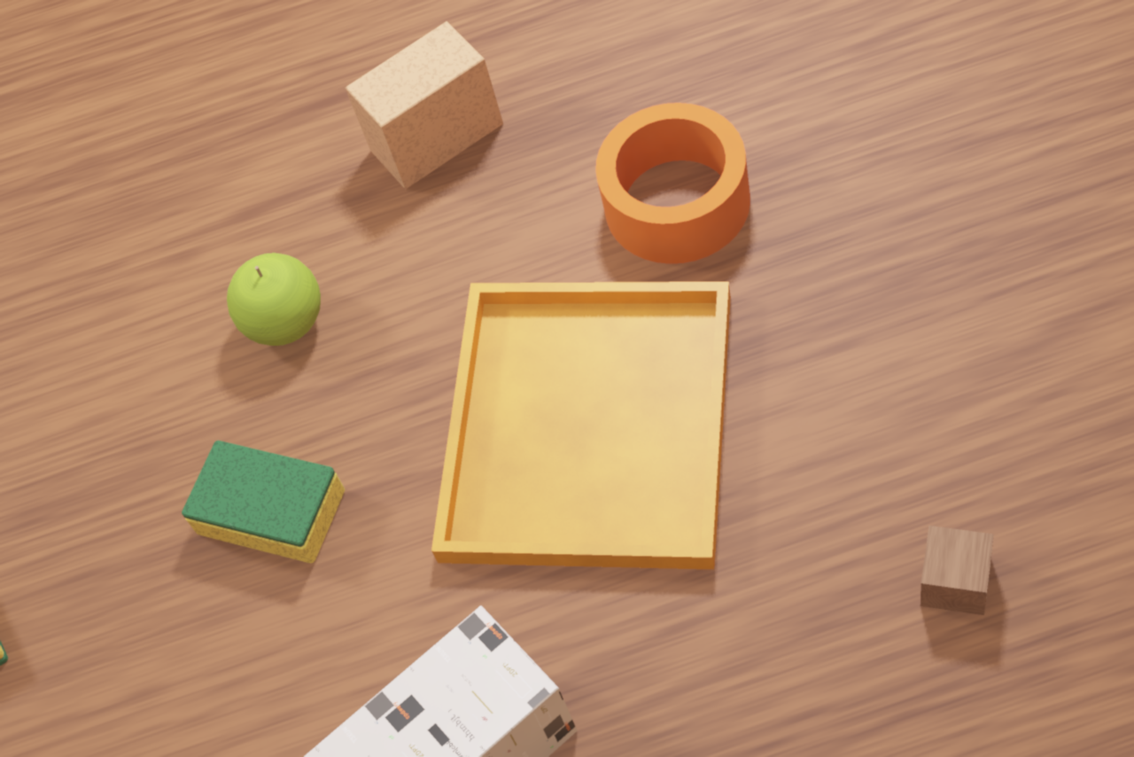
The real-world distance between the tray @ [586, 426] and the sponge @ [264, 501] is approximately 216 millimetres.
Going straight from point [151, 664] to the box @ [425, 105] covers 427 millimetres.
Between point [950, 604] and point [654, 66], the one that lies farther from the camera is point [654, 66].
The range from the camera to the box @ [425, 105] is 1257 millimetres.
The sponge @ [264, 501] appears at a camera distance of 1153 millimetres.
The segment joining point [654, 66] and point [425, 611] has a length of 457 millimetres.
